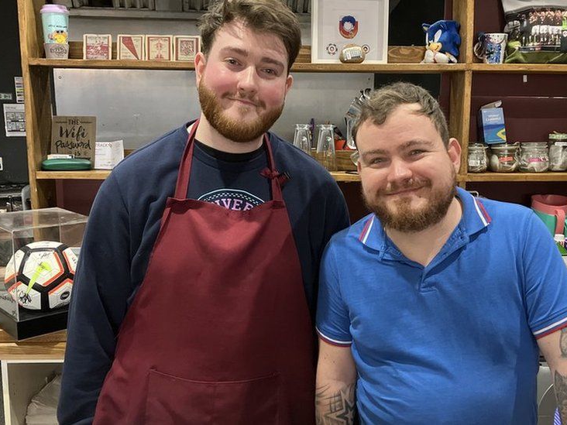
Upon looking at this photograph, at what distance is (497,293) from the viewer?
130 centimetres

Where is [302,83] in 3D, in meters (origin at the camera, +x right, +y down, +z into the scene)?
(0.13, -0.86, 3.75)

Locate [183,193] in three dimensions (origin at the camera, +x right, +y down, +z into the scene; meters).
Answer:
(-0.25, -0.05, 1.43)

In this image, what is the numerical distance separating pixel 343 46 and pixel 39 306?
169cm

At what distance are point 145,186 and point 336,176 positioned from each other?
52.6 inches

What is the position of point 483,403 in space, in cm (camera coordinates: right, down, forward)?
(46, 44, 128)

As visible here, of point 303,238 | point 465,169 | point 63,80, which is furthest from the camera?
point 63,80

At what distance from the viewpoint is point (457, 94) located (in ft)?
8.68

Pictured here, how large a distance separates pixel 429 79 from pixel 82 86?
2141 mm

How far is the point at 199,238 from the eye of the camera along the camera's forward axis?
1396mm

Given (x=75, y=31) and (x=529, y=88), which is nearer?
(x=529, y=88)

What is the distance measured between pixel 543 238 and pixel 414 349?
41 cm

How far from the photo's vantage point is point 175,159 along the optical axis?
1.46 meters

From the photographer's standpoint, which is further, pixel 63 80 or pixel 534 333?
pixel 63 80

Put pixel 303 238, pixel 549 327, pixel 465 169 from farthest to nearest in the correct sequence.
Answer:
pixel 465 169, pixel 303 238, pixel 549 327

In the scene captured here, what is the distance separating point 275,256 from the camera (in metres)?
1.44

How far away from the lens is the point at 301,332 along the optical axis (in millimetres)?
1493

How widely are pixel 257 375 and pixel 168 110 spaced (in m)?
2.72

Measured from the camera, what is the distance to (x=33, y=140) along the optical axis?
2628 mm

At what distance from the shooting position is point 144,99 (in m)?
3.76

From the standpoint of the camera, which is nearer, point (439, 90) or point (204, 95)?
point (204, 95)

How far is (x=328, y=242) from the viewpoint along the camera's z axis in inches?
60.4

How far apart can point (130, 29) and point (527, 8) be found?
105 inches
